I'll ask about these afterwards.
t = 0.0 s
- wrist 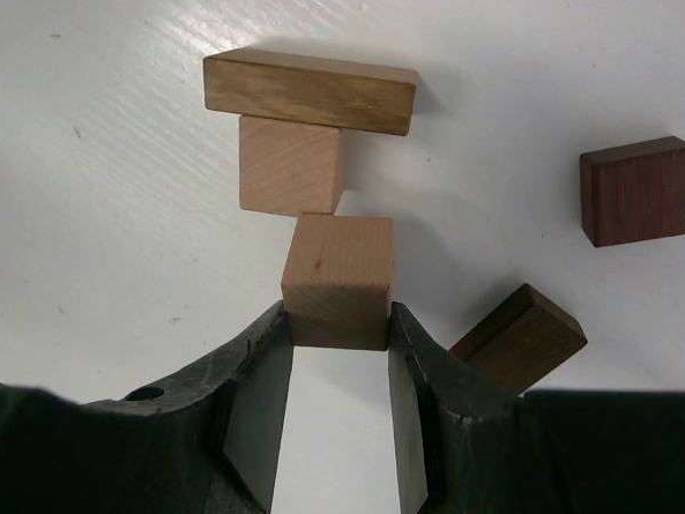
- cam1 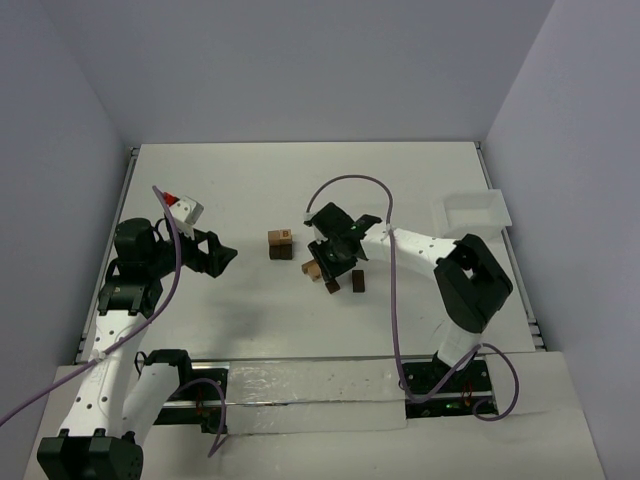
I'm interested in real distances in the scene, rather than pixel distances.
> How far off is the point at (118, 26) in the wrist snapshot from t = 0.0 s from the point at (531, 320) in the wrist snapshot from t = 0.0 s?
17.7 cm
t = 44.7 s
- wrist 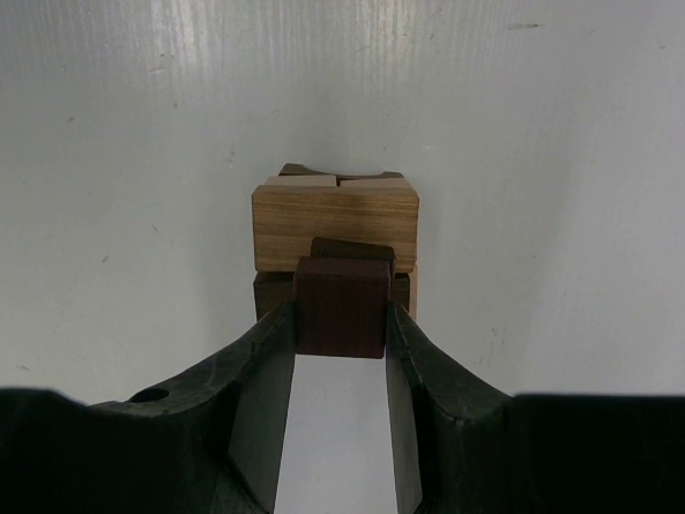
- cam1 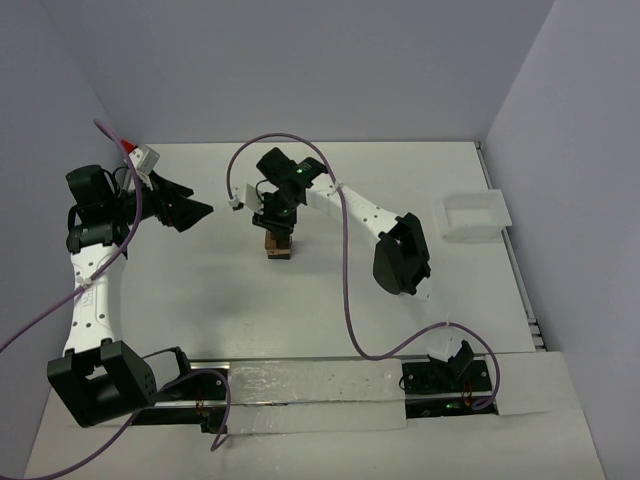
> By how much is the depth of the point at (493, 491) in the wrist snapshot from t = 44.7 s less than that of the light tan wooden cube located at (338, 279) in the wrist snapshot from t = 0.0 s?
8.2 cm
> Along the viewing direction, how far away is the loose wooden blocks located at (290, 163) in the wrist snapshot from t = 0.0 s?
13.7 cm
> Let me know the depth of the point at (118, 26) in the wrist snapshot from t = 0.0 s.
15.3 cm
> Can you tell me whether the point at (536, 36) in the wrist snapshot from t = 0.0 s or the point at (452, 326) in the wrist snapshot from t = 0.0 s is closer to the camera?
the point at (536, 36) in the wrist snapshot from t = 0.0 s
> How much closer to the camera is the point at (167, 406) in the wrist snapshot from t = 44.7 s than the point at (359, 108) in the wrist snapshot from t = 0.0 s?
6.0 cm
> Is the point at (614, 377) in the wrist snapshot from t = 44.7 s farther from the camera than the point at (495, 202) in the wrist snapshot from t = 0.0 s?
yes
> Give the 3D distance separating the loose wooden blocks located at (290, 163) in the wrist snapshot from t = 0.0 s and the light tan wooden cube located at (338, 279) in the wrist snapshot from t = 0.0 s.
3.9 cm
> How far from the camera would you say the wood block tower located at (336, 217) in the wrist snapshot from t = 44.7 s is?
16.4 cm
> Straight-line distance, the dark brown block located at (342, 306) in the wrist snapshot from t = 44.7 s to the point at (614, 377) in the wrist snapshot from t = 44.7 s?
22.2 cm
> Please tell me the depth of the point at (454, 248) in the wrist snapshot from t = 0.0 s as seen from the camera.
17.3 cm
